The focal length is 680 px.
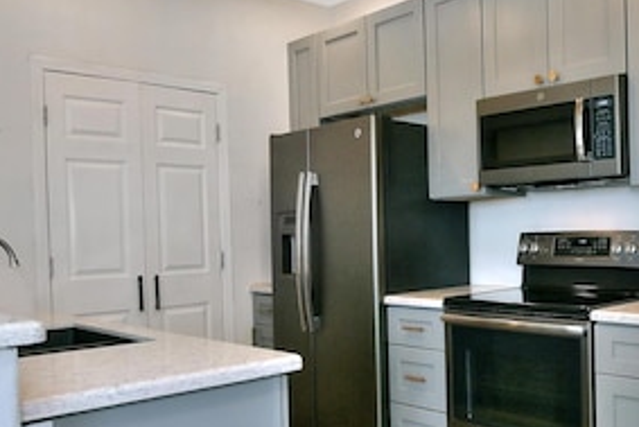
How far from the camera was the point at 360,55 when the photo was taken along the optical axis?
12.8 feet

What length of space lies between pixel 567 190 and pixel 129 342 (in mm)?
2062

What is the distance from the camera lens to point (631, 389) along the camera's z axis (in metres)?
2.30

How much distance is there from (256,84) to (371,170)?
57.4 inches

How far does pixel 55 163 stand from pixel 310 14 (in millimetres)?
1929

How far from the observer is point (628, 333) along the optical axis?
231 cm

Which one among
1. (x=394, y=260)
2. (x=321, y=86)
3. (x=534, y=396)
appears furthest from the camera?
(x=321, y=86)

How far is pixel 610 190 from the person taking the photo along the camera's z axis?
9.89 feet

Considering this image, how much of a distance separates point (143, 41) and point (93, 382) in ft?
9.70

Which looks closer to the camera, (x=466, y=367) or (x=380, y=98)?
(x=466, y=367)

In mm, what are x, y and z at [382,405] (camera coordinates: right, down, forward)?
(322, 949, 3336)

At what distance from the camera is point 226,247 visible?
14.2 feet

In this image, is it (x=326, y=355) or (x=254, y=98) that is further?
(x=254, y=98)

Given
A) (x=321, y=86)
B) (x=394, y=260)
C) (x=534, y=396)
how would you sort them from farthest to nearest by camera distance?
(x=321, y=86) > (x=394, y=260) > (x=534, y=396)

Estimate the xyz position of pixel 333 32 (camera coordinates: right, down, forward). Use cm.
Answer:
(10, -105, 407)

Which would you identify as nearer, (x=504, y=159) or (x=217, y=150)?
(x=504, y=159)

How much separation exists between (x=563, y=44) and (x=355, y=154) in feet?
3.72

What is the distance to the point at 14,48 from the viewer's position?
12.3ft

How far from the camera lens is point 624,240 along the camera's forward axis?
2861mm

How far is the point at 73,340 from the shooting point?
2701 mm

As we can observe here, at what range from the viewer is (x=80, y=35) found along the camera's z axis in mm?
3943

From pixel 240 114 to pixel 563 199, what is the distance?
214cm

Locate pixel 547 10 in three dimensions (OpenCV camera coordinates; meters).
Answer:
(1.01, -0.90, 2.93)
